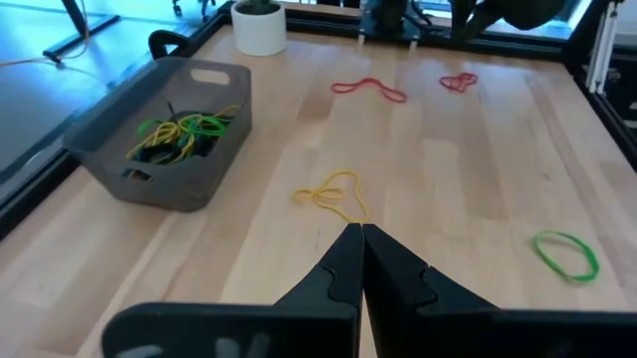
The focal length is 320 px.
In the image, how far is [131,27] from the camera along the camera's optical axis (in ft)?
9.347

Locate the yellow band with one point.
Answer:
(333, 195)

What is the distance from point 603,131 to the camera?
1.606ft

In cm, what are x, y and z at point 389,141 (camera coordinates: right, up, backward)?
(9.6, 5.7, -45.5)

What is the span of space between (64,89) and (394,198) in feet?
8.541

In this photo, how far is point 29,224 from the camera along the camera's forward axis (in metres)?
0.339

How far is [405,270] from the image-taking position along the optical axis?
71 millimetres

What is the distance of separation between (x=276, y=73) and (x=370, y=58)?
0.625ft

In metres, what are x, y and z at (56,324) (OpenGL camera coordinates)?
(-0.226, -0.121, -0.271)

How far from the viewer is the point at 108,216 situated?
0.350 meters

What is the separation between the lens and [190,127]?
0.403m

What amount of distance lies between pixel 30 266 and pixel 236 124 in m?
0.247

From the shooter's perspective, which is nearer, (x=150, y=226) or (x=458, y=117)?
(x=150, y=226)

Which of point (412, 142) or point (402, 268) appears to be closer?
point (402, 268)

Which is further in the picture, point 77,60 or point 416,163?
point 77,60

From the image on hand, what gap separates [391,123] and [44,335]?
1.491 ft

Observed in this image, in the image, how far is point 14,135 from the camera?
178.2 cm

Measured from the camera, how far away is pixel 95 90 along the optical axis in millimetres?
2133
